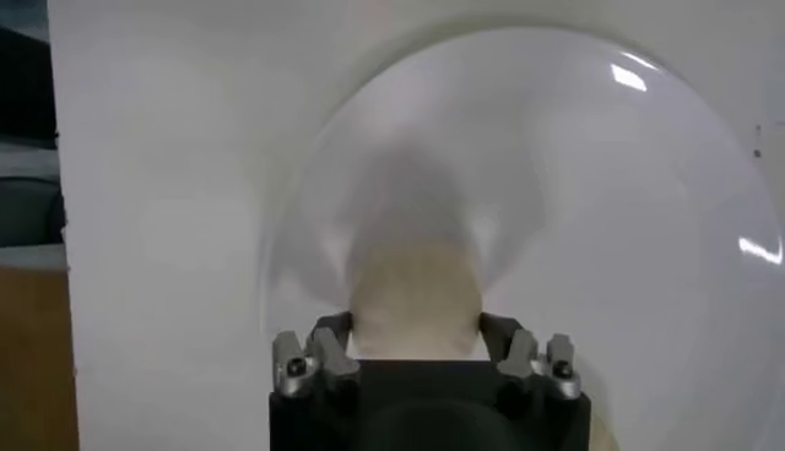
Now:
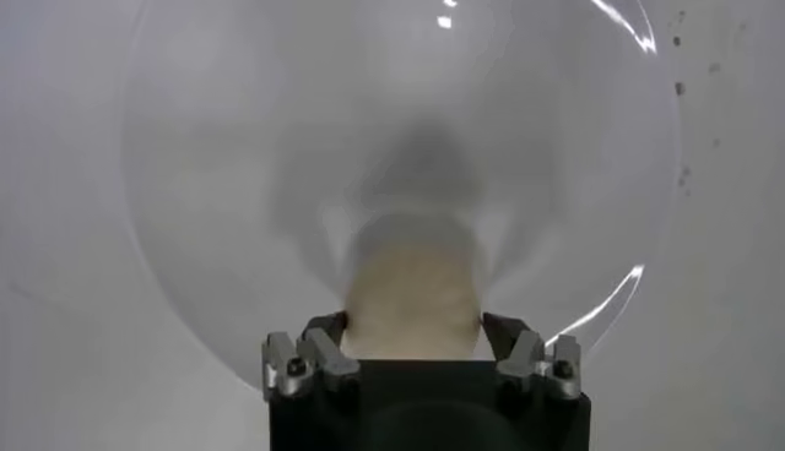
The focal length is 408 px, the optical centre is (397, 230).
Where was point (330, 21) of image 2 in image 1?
[441, 183]
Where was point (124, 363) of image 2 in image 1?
out of view
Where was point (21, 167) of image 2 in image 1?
[158, 353]
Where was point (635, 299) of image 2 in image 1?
[761, 410]
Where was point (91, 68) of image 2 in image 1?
[218, 250]
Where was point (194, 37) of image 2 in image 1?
[321, 218]
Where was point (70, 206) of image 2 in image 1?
[205, 385]
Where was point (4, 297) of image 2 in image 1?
out of view
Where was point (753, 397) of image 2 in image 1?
out of view
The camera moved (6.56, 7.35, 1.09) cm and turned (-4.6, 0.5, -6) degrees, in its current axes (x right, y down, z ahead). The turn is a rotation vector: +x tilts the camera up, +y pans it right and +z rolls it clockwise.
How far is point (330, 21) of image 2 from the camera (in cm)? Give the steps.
Match in image 1: (441, 183)
Lens distortion: small
Corrected for the turn = (441, 183) rotated by (4.6, -0.5, 6) degrees = (444, 154)
Disparity in y = 154 - 21 = 133 px
Pixels from centre = 154 - 230 = -76 px
Depth = (focal length · move down - pixels from centre · move ahead) / disparity = (408 · 7.35 - (-76) · 1.09) / 133 = (2998.8 - (-82.84)) / 133 = 3081.64 / 133 = 23.2 cm
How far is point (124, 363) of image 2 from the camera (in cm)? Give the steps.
Match in image 1: out of view, so can't triangulate
Depth by eye ≈ 24.0 cm
